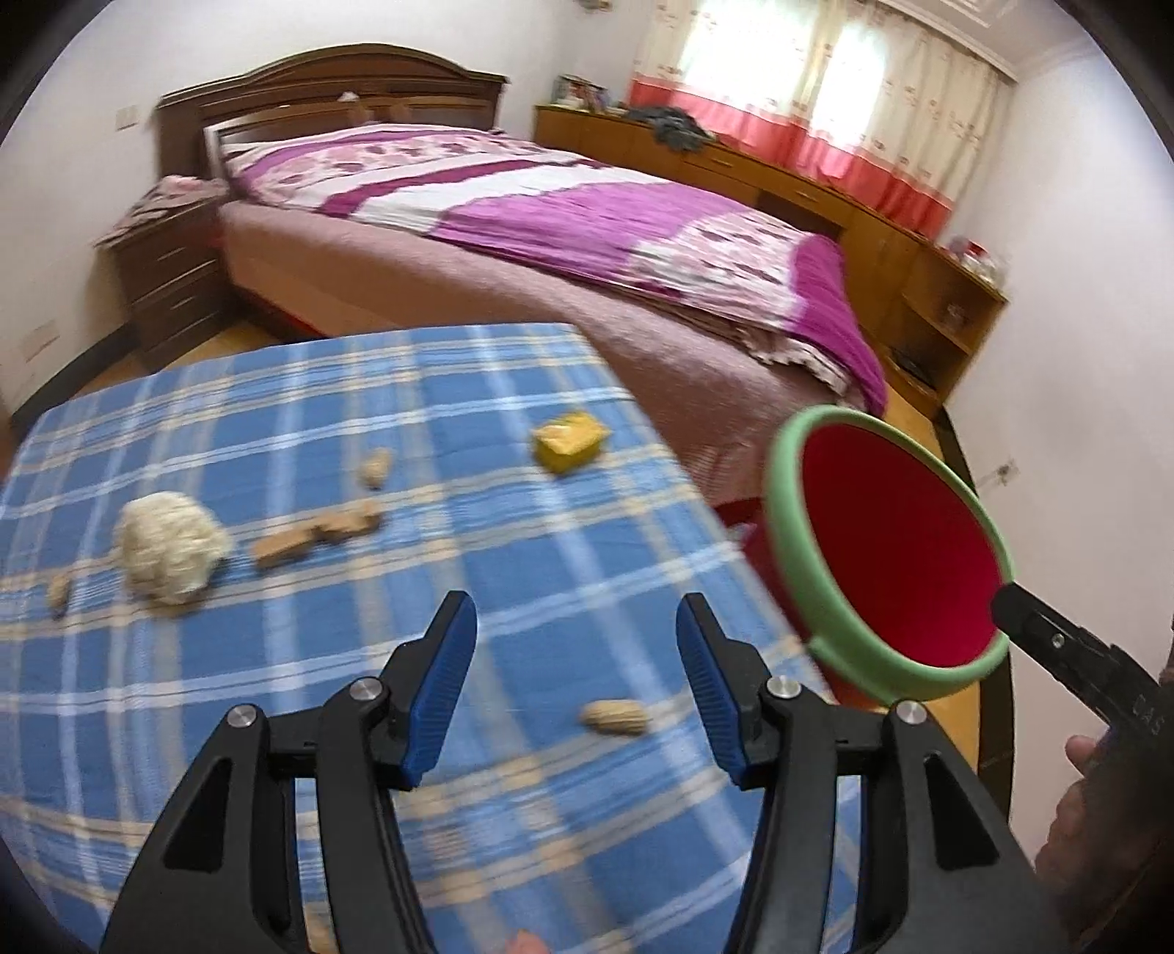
(1) I need the width of the yellow box.
Options: 0.110 m | 0.204 m | 0.032 m | 0.060 m
Solution: 0.032 m
(2) The checked cloth at (544, 826) and the yellow box at (572, 439): distance?
Options: 0.206 m | 0.331 m
Solution: 0.206 m
(3) Which of the checked cloth or the yellow box is the shorter distance from the camera?
Options: the checked cloth | the yellow box
Solution: the checked cloth
(4) What's your best estimate of how long the yellow box is?
Options: 0.087 m | 0.159 m | 0.292 m | 0.048 m
Solution: 0.048 m
